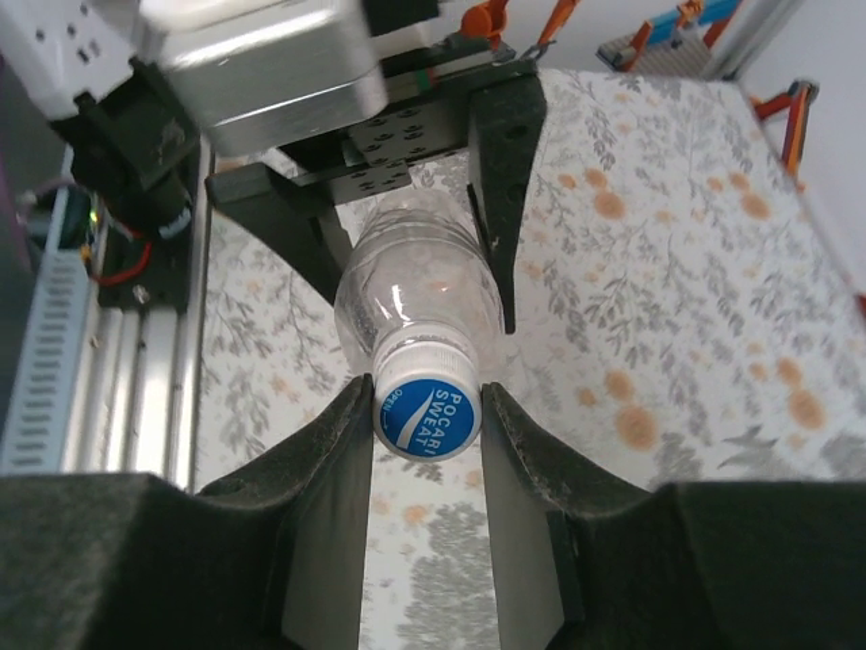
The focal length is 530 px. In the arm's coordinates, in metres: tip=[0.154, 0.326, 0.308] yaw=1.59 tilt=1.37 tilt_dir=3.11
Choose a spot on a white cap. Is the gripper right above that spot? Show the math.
White cap: pixel (425, 375)
Where the gripper would land: (429, 391)
Offset right in the picture ≈ -0.003 m
Offset up in the picture ≈ 0.001 m
Picture right, in the arm's axes = (cos(yaw), sin(yaw)) = (cos(1.59), sin(1.59)) = (-0.019, 1.000)
Picture up, in the arm's axes = (-sin(yaw), cos(yaw)) = (-1.000, -0.019)
Move = offset right * picture right + offset up * picture up = -0.003 * (-0.019, 1.000) + 0.001 * (-1.000, -0.019) = (-0.001, -0.003) m
Target = tip + move = (0.154, 0.326) + (-0.001, -0.003) = (0.153, 0.323) m
Length of the move = sqrt((-0.001)^2 + (-0.003)^2) = 0.003 m
Lined up (within 0.02 m)? 0.003 < 0.02, so yes
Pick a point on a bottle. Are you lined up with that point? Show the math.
Bottle: pixel (416, 308)
Where the gripper would land: (429, 391)
Offset right in the picture ≈ -0.001 m
Offset up in the picture ≈ 0.040 m
Picture right, in the arm's axes = (cos(yaw), sin(yaw)) = (cos(1.59), sin(1.59)) = (-0.019, 1.000)
Picture up, in the arm's axes = (-sin(yaw), cos(yaw)) = (-1.000, -0.019)
Move = offset right * picture right + offset up * picture up = -0.001 * (-0.019, 1.000) + 0.040 * (-1.000, -0.019) = (-0.040, -0.002) m
Target = tip + move = (0.154, 0.326) + (-0.040, -0.002) = (0.114, 0.324) m
Length of the move = sqrt((-0.040)^2 + (-0.002)^2) = 0.040 m
Lined up (within 0.02 m)? 0.040 >= 0.02, so no
